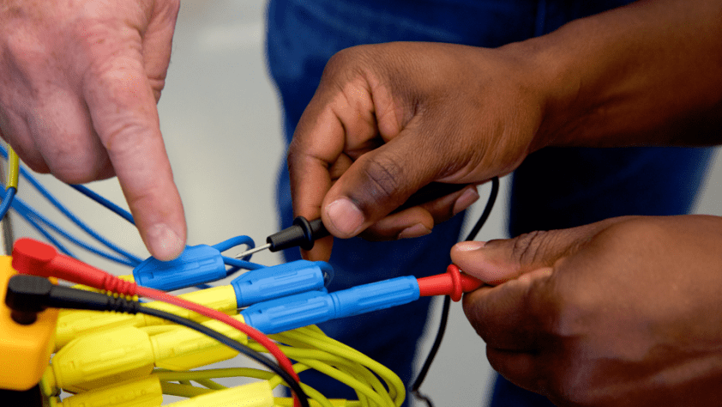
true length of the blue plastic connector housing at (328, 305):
7.1 cm
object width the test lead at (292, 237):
1.0 cm
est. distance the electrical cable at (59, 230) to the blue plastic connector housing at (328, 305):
19.3 cm
